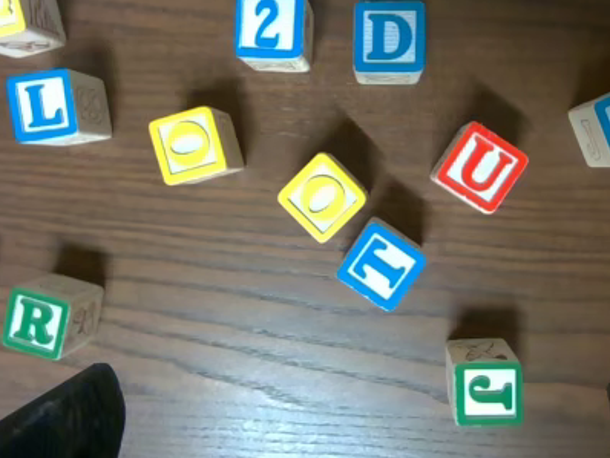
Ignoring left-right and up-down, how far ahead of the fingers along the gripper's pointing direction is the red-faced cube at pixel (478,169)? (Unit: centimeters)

about 13.1 cm

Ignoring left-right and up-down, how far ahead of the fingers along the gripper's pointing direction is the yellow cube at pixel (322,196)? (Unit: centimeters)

about 13.1 cm

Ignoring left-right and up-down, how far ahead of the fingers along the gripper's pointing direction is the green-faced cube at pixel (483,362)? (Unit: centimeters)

about 10.3 cm

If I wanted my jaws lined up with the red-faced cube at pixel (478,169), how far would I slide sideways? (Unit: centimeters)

5.3 cm right

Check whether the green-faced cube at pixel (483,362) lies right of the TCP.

yes

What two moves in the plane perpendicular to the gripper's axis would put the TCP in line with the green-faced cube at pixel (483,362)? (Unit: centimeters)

5.7 cm right, then 8.1 cm down

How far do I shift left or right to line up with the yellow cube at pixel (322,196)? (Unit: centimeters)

1.5 cm left

